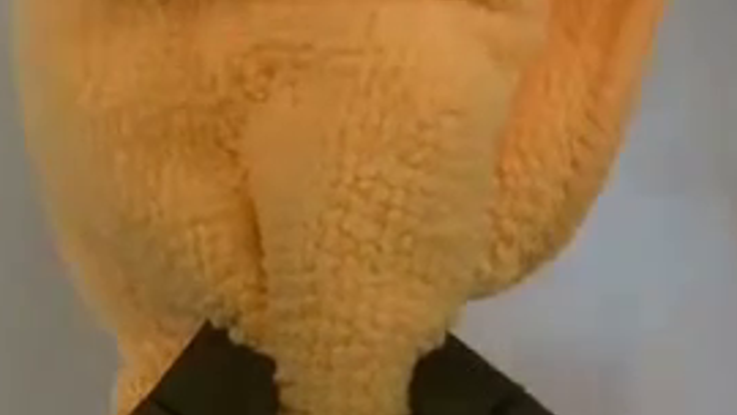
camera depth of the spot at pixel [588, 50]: 101 millimetres
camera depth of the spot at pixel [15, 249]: 165 millimetres
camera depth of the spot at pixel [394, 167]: 83 millimetres
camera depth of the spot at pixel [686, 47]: 183 millimetres
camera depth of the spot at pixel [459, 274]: 88 millimetres
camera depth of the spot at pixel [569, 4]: 101 millimetres
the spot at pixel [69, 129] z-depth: 91 millimetres
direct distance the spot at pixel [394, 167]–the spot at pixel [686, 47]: 119 millimetres
